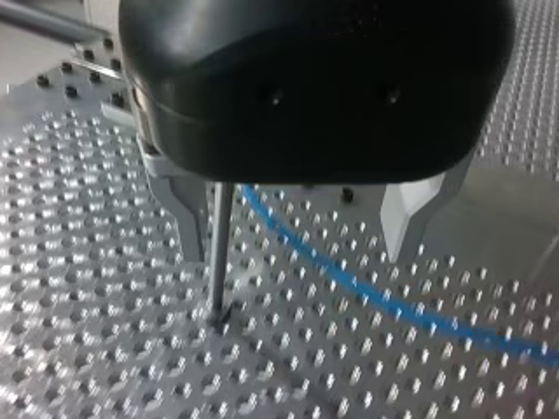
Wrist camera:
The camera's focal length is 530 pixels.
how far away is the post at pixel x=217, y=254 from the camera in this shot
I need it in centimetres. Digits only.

25.8

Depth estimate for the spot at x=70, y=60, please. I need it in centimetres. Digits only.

47.6

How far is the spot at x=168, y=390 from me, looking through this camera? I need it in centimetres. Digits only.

25.2

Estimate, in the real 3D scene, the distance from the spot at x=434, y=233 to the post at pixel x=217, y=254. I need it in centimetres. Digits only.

17.1

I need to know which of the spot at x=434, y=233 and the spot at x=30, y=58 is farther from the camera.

spot at x=30, y=58

